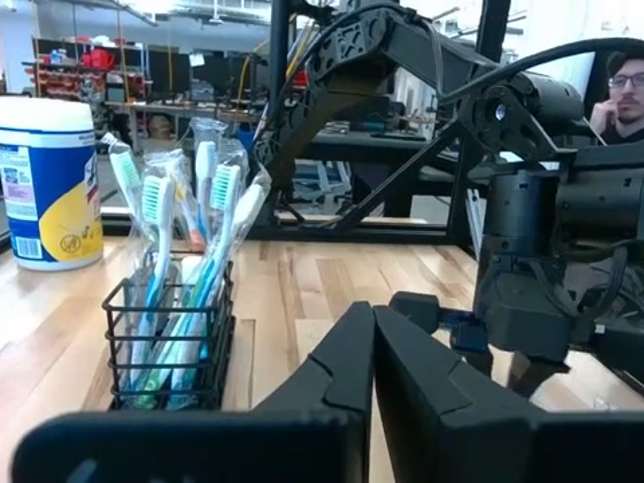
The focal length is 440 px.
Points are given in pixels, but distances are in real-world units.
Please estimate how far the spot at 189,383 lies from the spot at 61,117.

41.6 cm

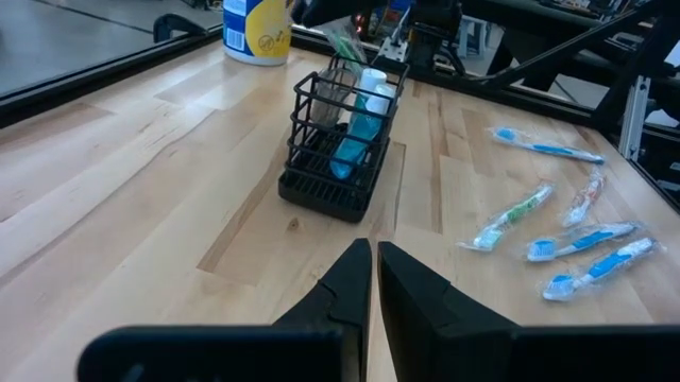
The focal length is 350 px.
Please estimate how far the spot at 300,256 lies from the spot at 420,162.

22.0 cm

